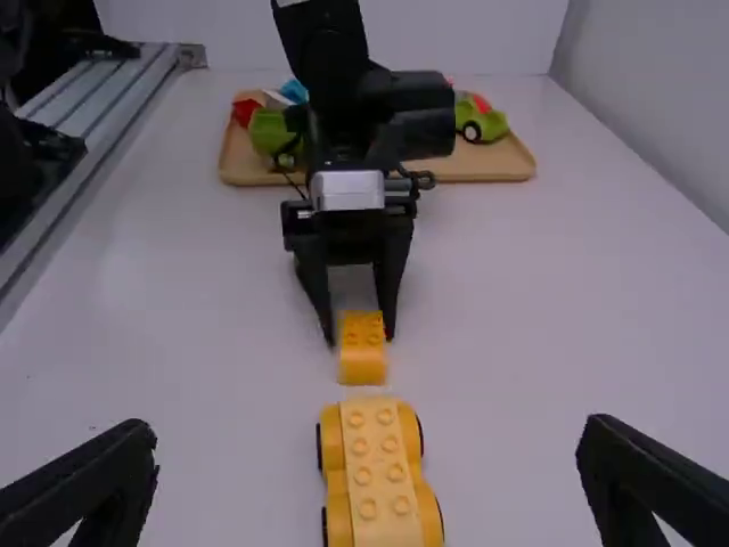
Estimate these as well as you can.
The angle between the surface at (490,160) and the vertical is 89 deg.
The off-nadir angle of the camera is 49 deg.
